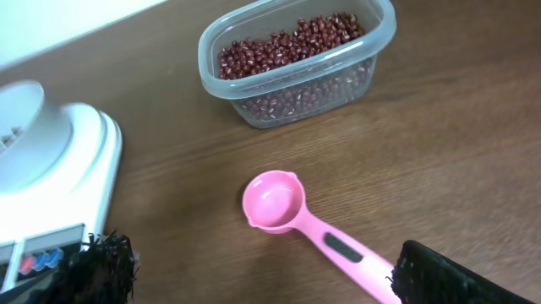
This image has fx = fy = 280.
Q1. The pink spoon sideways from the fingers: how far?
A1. Right 0.006 metres.

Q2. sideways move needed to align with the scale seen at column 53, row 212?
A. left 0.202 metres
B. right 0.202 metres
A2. A

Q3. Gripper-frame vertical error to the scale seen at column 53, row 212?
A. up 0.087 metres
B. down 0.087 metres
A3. B

